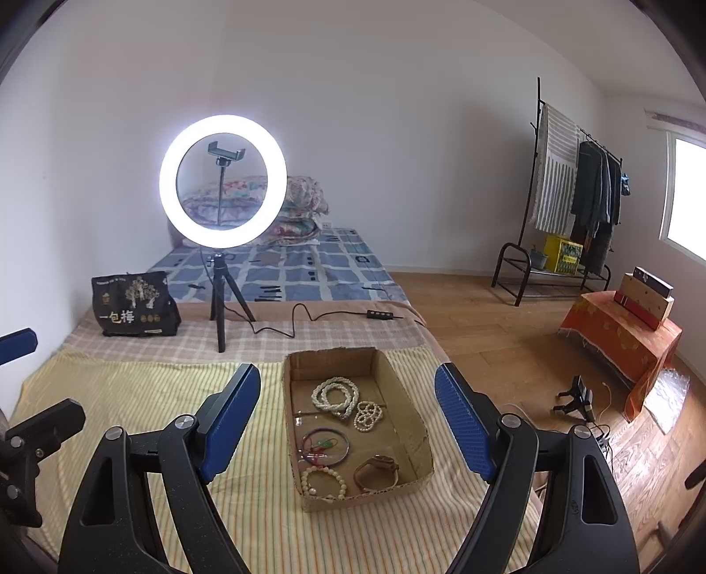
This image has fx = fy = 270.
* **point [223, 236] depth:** 47.8 cm.
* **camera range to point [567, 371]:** 97.0 cm.
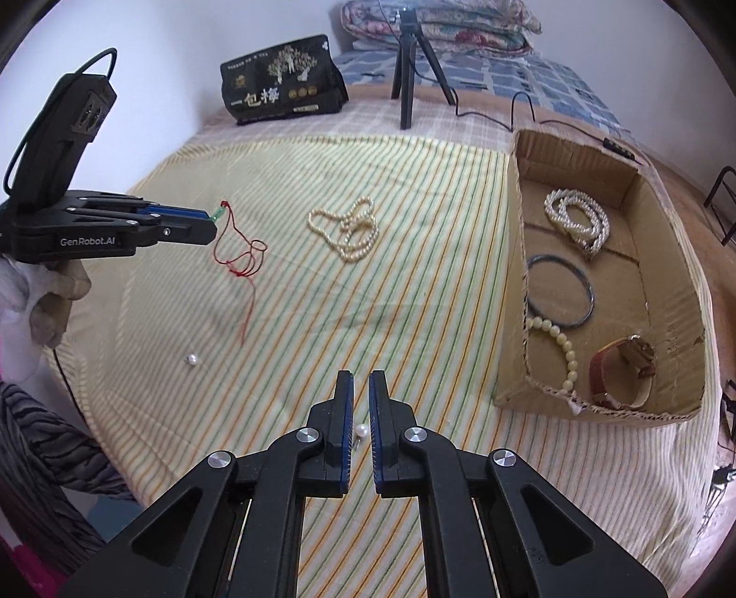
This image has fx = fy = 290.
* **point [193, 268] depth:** 26.1 cm.
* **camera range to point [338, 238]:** 24.9 cm.
